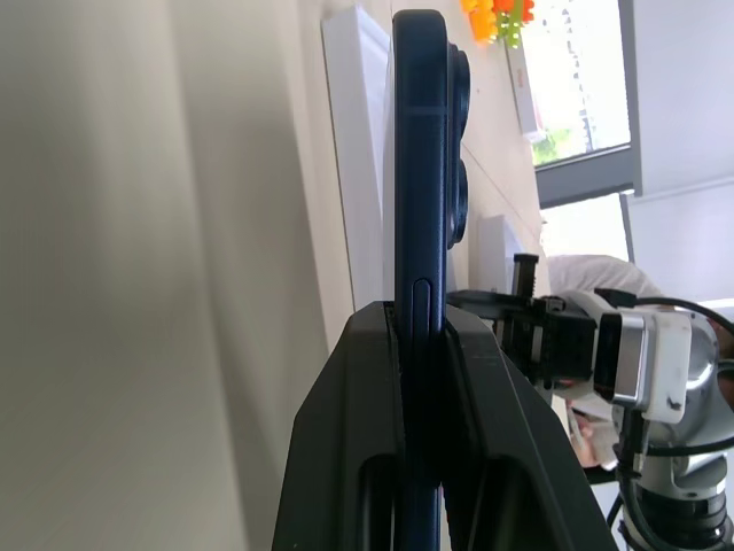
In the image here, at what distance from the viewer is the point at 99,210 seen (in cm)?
11.0

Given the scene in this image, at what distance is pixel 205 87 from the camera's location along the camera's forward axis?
0.483 feet

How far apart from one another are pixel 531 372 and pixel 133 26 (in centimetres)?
23.8

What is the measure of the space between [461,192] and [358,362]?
4.4 centimetres

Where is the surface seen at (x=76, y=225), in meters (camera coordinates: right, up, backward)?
(-0.069, 0.013, -0.105)

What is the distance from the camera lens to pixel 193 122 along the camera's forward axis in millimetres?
140

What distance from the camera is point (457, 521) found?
66mm

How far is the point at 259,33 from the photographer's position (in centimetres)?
17.6

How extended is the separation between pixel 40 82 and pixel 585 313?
0.256 m

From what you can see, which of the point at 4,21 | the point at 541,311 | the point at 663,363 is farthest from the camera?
the point at 541,311

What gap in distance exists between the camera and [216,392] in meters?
0.134

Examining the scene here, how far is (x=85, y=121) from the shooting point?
0.110 meters

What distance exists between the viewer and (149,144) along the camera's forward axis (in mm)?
125

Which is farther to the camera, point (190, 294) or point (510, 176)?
point (510, 176)

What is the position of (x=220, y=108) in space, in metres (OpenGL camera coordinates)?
(-0.050, 0.058, -0.152)

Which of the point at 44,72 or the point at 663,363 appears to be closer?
the point at 44,72

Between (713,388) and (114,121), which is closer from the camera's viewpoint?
(114,121)

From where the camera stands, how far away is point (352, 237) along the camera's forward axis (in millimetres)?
216

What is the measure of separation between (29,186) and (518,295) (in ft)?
0.803

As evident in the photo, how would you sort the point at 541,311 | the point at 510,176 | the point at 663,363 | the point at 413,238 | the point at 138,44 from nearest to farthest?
1. the point at 413,238
2. the point at 138,44
3. the point at 663,363
4. the point at 541,311
5. the point at 510,176

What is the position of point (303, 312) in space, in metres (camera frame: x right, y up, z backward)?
(-0.025, -0.013, -0.177)

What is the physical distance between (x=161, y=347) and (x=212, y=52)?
10.1cm

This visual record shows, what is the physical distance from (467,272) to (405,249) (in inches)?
11.75
